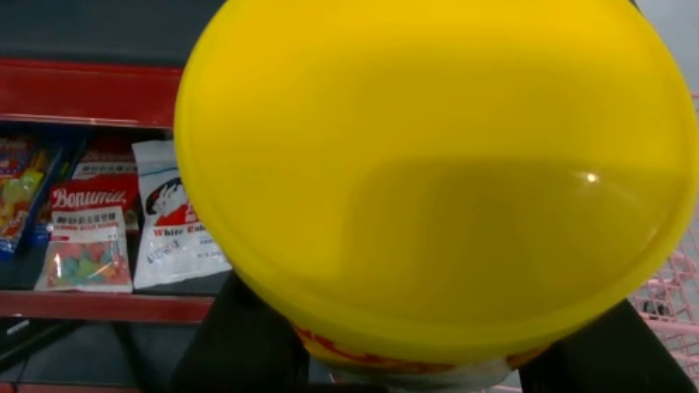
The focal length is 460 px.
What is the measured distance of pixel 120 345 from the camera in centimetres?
99.4

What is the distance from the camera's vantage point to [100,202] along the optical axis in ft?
2.206

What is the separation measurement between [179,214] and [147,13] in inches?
15.44

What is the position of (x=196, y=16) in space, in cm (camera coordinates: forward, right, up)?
(32.6, -10.8, 12.8)

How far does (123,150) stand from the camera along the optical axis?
74.0 cm

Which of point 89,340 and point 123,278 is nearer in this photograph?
point 123,278

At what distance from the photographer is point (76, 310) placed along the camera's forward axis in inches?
26.17

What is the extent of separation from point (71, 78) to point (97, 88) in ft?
0.055

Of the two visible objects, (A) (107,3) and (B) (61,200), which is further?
(B) (61,200)

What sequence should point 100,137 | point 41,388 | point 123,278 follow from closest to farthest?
point 123,278
point 100,137
point 41,388

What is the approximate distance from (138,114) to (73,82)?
0.142 feet

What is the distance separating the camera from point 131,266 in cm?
66.6

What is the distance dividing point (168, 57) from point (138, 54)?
0.75 inches

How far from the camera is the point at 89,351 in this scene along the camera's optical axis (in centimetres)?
99.1

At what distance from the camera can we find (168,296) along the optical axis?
0.652 meters

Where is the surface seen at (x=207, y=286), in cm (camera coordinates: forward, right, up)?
(65.5, -19.8, -12.6)

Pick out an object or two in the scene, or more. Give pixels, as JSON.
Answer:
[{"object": "gripped can", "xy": [438, 142]}]

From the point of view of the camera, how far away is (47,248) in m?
0.675
